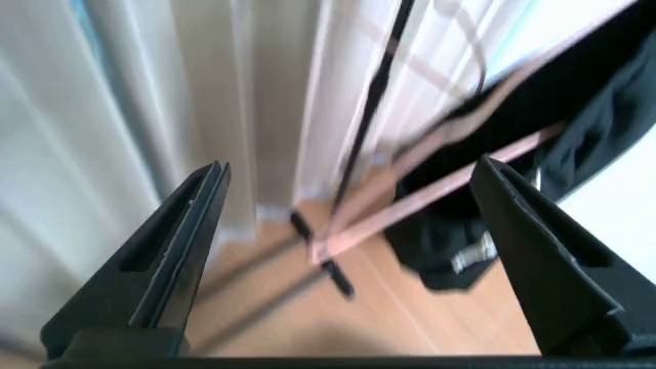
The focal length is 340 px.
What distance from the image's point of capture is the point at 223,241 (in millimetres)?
1266

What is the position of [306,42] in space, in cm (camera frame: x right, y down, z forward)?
(-4.3, -31.4, 73.6)

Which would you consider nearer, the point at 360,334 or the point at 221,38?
the point at 221,38

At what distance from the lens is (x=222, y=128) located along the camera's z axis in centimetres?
82.1

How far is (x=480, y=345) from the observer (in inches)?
46.45

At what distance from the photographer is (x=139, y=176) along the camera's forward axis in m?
0.77

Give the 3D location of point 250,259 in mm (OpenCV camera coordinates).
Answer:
(-285, 282, 1260)

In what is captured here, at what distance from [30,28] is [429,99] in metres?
1.24

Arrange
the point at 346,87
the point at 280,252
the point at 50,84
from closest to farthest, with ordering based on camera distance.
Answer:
the point at 50,84 < the point at 346,87 < the point at 280,252

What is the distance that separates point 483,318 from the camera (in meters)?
1.24

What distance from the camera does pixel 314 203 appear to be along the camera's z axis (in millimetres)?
1436

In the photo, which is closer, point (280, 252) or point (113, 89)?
point (113, 89)

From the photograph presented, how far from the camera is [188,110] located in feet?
2.50

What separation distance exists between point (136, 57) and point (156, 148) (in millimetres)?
209

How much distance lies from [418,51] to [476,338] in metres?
1.02

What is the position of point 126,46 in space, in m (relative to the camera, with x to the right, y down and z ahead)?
(-0.325, -0.225, 0.539)

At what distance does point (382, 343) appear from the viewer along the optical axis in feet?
3.70

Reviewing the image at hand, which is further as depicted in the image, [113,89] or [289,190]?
[289,190]

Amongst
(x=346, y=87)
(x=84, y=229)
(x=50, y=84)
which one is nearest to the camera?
(x=50, y=84)

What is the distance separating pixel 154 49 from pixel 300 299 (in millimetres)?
909

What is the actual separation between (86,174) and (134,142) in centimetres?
14.0

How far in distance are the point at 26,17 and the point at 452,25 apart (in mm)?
1065

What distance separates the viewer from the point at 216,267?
122.4cm
